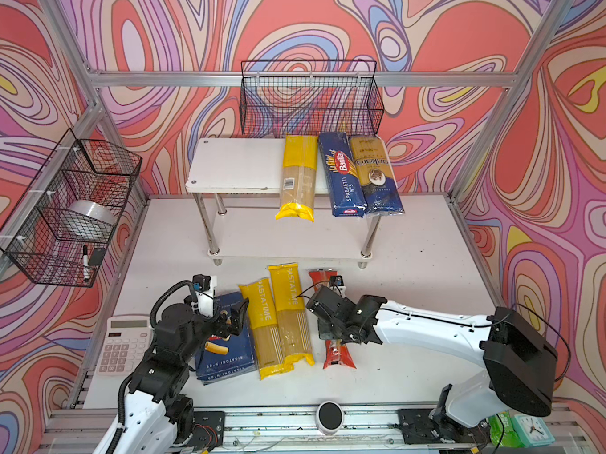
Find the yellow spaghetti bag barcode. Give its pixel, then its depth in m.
(298, 195), 0.709 m
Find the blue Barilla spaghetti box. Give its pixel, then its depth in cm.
(348, 199), 69.0 cm
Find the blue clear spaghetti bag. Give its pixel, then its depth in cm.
(382, 197), 70.6 cm
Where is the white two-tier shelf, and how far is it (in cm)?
(239, 222), 110.8 cm
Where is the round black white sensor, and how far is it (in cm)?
(330, 415), 72.4 cm
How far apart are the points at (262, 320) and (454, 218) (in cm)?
79.3
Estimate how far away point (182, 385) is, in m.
0.60
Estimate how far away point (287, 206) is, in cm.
69.3
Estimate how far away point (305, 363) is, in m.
0.84
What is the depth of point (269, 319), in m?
0.90
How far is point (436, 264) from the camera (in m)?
1.05
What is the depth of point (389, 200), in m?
0.71
